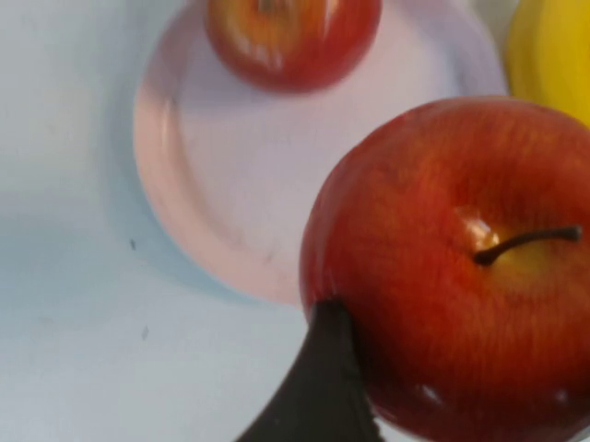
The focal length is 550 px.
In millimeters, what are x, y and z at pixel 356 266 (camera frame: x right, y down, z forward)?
(13, 7, 109)

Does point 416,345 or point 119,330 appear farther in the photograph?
point 119,330

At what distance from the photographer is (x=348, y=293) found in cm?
10.9

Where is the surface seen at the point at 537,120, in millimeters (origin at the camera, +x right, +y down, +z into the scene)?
(51, -22, 115)

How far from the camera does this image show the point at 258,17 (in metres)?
0.225

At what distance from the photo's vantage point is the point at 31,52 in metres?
0.319

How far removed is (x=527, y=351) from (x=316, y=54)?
0.534 feet

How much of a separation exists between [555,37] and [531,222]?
0.181 m

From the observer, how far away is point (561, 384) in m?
0.096

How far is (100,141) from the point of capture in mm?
314

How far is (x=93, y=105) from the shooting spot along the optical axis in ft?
1.032

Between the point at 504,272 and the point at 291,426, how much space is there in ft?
0.188

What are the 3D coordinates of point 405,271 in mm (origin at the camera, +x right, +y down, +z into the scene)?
(21, 8, 103)

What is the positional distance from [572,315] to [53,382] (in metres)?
0.297

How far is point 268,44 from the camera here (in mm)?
227

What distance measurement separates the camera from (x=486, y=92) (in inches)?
10.85

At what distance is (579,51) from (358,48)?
101 millimetres

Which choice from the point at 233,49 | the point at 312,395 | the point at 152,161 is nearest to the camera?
the point at 312,395

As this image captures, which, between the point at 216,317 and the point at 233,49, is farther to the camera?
the point at 216,317

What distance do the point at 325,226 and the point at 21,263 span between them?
259 millimetres

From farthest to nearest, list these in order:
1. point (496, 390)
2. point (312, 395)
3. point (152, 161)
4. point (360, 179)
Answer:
point (152, 161)
point (360, 179)
point (496, 390)
point (312, 395)

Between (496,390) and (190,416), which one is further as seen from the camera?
(190,416)

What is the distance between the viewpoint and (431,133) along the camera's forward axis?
11.6cm
